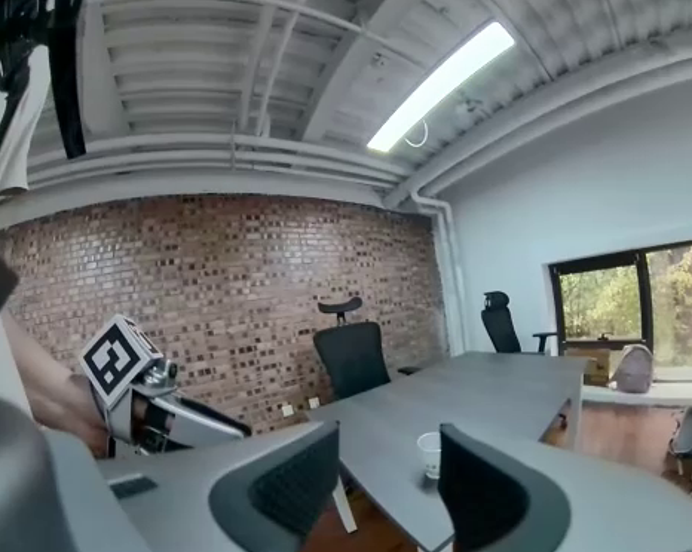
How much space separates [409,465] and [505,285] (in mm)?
2094

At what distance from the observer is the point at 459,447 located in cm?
6.0

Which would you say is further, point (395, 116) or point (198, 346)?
point (198, 346)

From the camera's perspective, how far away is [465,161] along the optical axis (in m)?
1.797

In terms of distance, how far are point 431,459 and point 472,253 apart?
2333mm

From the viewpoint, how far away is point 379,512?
0.800m

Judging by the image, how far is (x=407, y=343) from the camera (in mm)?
2272

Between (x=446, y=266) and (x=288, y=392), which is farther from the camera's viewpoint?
(x=446, y=266)

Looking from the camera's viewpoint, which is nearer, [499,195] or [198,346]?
[198,346]

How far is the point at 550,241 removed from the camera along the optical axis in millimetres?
1494

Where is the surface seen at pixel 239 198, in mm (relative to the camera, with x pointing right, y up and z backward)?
(-902, 666, -1880)

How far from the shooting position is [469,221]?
2.248 metres

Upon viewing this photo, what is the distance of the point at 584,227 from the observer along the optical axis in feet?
4.021

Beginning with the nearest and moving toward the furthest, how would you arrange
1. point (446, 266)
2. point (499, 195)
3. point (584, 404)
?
point (584, 404) → point (499, 195) → point (446, 266)

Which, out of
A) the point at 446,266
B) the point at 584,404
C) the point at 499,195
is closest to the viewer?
the point at 584,404

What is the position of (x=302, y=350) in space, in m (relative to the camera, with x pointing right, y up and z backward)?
(-0.382, -0.618, -1.841)

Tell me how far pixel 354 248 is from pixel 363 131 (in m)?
1.180

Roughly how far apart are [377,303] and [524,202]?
5.738 feet

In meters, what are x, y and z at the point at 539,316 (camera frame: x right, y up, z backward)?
(1.766, -0.323, -1.573)

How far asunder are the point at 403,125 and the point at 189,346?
2092 millimetres

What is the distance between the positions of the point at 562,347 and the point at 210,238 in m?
3.199

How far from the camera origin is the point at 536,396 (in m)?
0.520

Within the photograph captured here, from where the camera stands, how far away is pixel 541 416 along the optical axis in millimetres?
414
